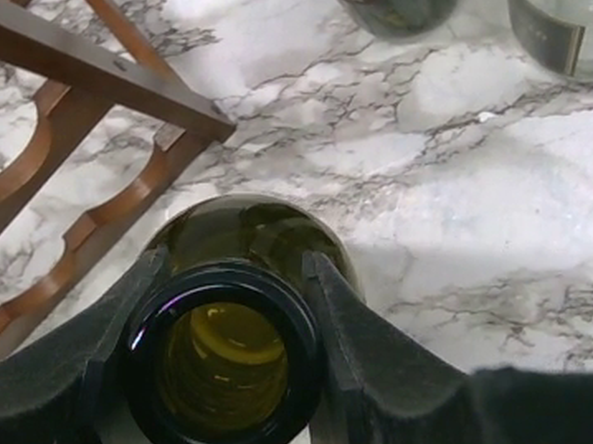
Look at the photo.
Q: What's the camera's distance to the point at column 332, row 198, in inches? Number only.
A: 16.3
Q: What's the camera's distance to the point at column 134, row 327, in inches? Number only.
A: 4.1
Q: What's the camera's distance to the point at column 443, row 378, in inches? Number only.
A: 3.1
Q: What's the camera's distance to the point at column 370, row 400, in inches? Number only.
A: 2.7
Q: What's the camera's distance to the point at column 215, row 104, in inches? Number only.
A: 17.3
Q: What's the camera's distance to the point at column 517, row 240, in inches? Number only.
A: 14.8
